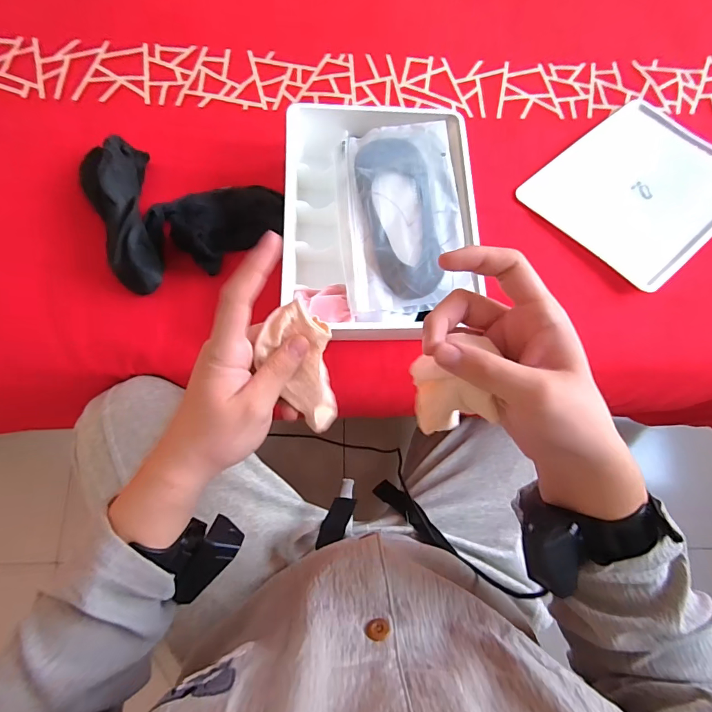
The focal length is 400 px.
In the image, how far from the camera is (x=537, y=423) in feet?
0.77

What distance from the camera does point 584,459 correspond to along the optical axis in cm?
25.8

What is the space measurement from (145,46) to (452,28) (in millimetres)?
476

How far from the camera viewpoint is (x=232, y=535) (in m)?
0.33

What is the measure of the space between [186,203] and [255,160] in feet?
0.40

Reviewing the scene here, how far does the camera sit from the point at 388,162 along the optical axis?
18.23 inches

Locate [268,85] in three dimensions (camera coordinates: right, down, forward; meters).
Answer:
(-0.129, -0.399, 0.594)

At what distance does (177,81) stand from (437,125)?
39.5cm

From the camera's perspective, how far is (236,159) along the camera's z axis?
559 mm

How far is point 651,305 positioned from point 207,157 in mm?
609

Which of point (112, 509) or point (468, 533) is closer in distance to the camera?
point (112, 509)

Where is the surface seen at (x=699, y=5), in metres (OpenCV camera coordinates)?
(0.577, -0.587, 0.674)

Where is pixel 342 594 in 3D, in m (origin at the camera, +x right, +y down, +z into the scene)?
(-0.010, 0.182, 0.306)

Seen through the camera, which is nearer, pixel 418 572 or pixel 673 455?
pixel 418 572

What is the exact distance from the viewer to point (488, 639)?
0.913 feet

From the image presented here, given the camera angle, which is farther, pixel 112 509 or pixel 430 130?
pixel 430 130

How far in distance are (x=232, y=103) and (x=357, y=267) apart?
0.35m

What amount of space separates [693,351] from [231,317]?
55.7 cm

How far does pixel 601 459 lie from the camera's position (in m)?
0.25

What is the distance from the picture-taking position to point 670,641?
0.28m

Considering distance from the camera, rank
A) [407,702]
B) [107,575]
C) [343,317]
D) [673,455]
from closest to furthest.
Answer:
[407,702] < [107,575] < [343,317] < [673,455]

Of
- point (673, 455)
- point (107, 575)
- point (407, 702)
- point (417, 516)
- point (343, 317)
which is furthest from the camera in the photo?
point (673, 455)

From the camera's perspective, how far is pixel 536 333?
0.25 m
